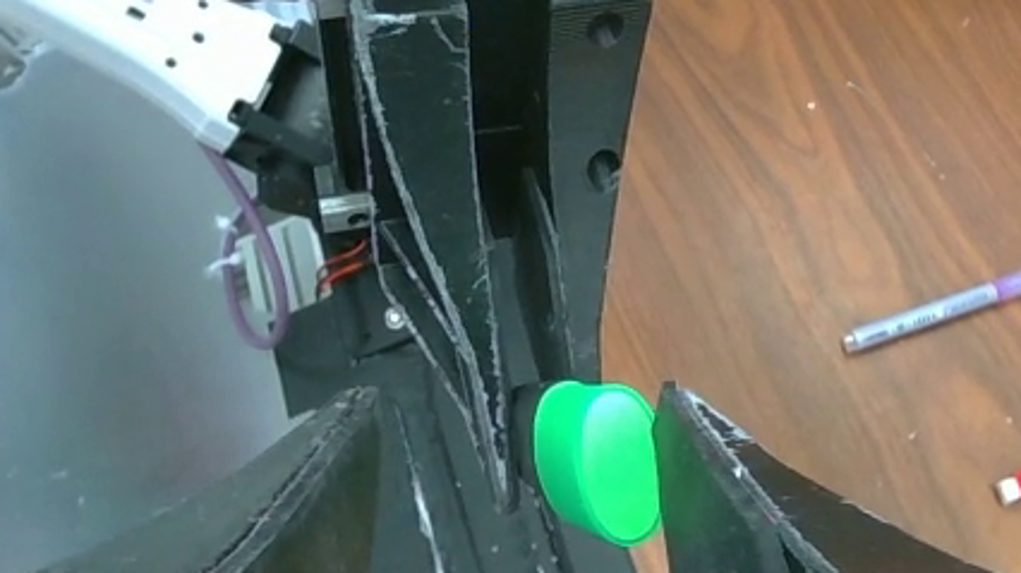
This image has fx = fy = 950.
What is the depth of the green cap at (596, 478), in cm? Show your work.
Physical span ≈ 2.5 cm
Opposite edges: (590, 385), (600, 536)
Span in pixels = sqrt((600 - 590)^2 + (536 - 385)^2) = 151 px
Distance = focal length * physical span / span in pixels = 950 * 2.5 / 151 = 15.7 cm
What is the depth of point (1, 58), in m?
0.74
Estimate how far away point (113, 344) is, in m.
0.62
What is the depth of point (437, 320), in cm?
24.1
